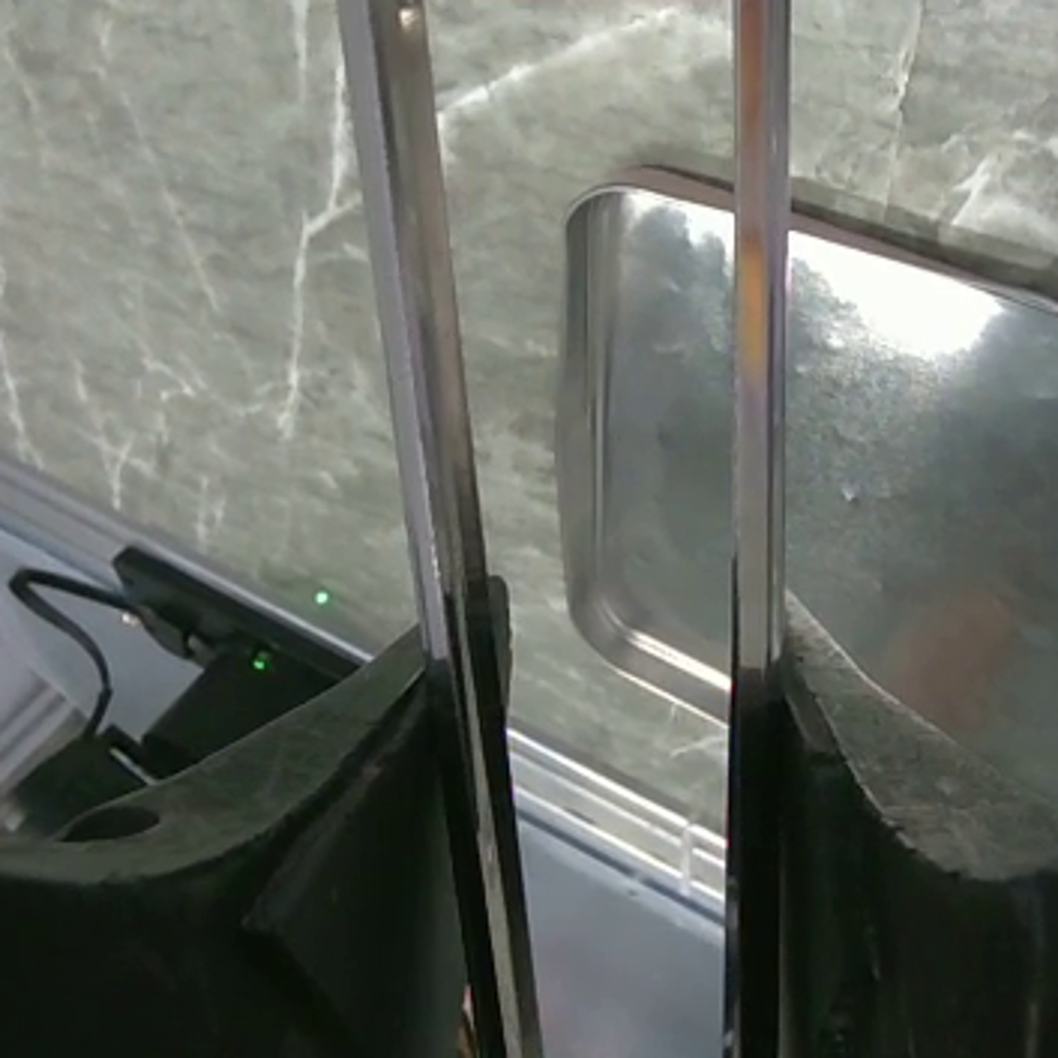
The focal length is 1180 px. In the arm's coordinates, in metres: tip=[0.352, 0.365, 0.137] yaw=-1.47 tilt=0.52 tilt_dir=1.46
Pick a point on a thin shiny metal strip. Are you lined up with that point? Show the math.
Thin shiny metal strip: at (373, 61)
Where the gripper would land: (949, 176)
Offset right in the image ≈ -0.008 m
Offset up in the image ≈ 0.077 m
Image right, in the arm's axes = (cos(yaw), sin(yaw)) = (cos(-1.47), sin(-1.47)) = (0.101, -0.995)
Image up, in the arm's axes = (-sin(yaw), cos(yaw)) = (0.995, 0.101)
Move = offset right × image right + offset up × image up = -0.008 × (0.101, -0.995) + 0.077 × (0.995, 0.101) = (0.076, 0.016) m
New position = tip + move = (0.352, 0.365) + (0.076, 0.016) = (0.428, 0.381) m
Length of the move = √(0.076² + 0.016²) = 0.078 m
Lined up (within 0.02 m)? 0.078 ≥ 0.02, so no
